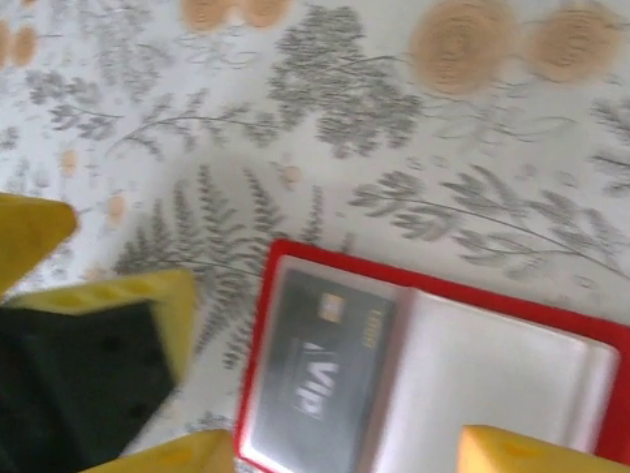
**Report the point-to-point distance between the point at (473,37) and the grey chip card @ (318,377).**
roughly 152mm

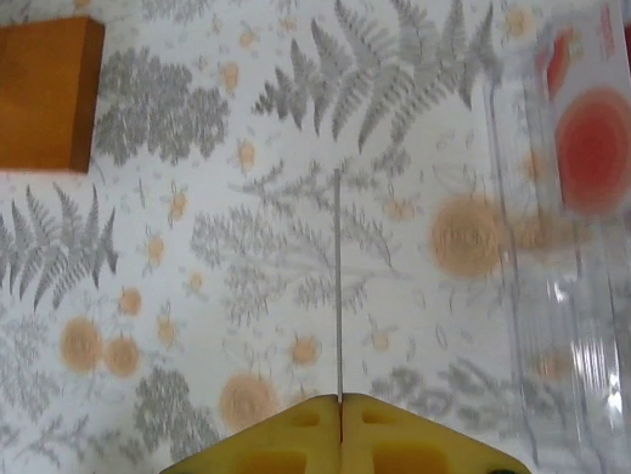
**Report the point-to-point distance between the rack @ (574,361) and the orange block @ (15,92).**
roughly 438mm

